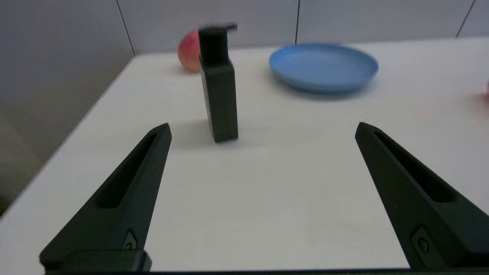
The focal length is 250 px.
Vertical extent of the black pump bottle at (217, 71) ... 13.6 centimetres.
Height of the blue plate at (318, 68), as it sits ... 2.7 centimetres.
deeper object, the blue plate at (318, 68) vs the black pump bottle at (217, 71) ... The blue plate.
